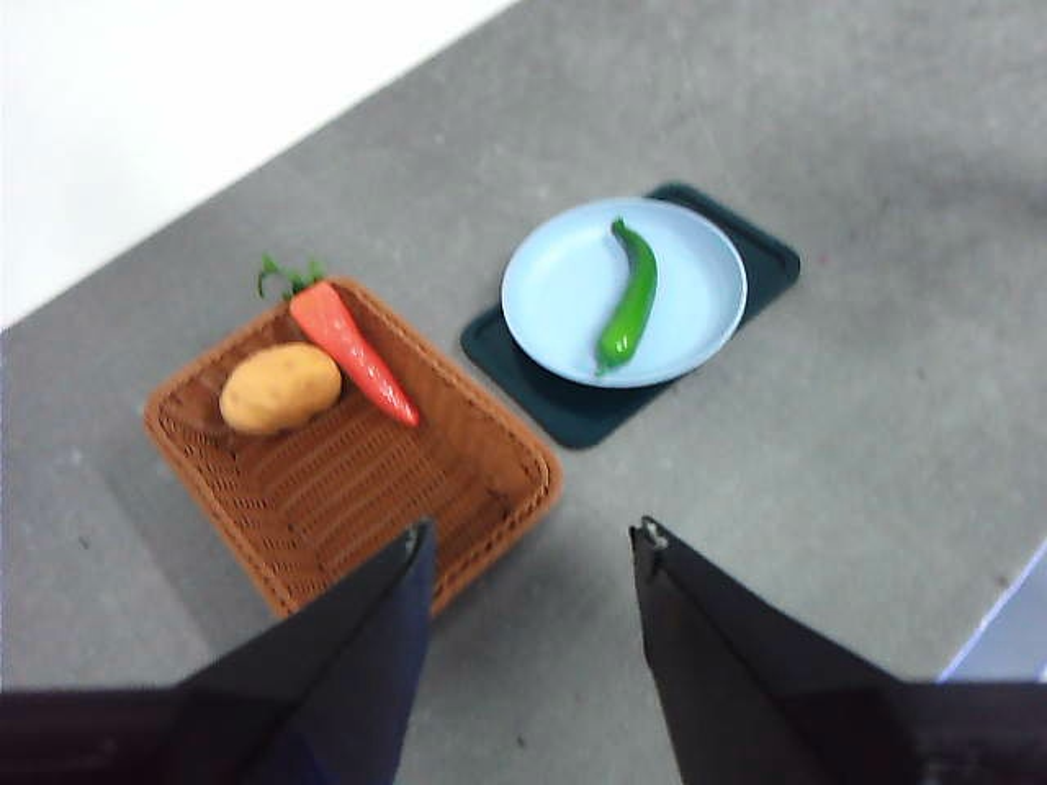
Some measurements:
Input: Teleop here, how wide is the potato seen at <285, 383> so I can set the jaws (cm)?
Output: approximately 6.2cm
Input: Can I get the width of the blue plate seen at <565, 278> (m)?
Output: approximately 0.205m
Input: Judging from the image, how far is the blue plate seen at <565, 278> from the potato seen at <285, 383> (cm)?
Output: approximately 25.7cm
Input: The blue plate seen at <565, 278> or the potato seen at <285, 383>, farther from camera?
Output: the blue plate
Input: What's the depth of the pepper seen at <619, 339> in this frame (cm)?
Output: approximately 59.1cm
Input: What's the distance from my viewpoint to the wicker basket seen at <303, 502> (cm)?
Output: approximately 55.9cm
